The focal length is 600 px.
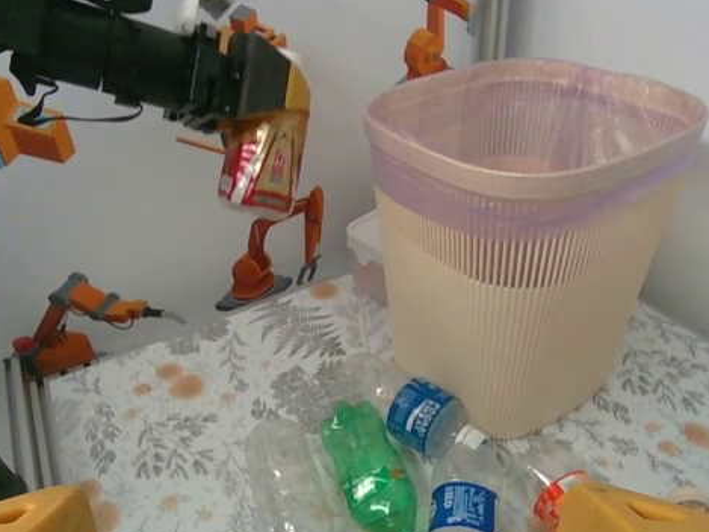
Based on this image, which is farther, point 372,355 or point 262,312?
point 262,312

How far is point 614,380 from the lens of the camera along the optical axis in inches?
26.09

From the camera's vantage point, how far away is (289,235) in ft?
2.892

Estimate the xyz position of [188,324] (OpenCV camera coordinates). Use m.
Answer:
(-0.243, 0.085, 0.856)

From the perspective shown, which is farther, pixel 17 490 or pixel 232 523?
pixel 232 523

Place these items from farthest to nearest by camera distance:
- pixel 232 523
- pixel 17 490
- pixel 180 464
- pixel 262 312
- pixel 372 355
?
1. pixel 262 312
2. pixel 372 355
3. pixel 180 464
4. pixel 232 523
5. pixel 17 490

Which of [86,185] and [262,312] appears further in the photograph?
[262,312]

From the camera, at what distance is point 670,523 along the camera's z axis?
0.251 feet

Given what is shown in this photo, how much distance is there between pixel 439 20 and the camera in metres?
0.839

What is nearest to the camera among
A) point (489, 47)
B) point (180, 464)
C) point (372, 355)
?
point (180, 464)

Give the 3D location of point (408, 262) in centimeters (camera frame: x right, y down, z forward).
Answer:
(4.9, -0.3, 55.2)

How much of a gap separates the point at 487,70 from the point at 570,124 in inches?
4.05

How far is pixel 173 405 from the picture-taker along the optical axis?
2.171 feet

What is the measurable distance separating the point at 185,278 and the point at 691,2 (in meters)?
0.691

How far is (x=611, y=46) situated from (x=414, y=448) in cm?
56.1

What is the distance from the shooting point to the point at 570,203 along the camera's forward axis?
42.8cm

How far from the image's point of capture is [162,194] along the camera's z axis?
75.2 centimetres

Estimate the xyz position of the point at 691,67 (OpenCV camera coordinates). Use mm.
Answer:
(376, -221, 694)

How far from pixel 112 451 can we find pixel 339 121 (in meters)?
0.513

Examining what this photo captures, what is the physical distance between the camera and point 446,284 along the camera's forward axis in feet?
1.700

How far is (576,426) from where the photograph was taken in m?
0.610

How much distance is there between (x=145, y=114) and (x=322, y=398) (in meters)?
0.391

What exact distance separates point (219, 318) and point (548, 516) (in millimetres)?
480
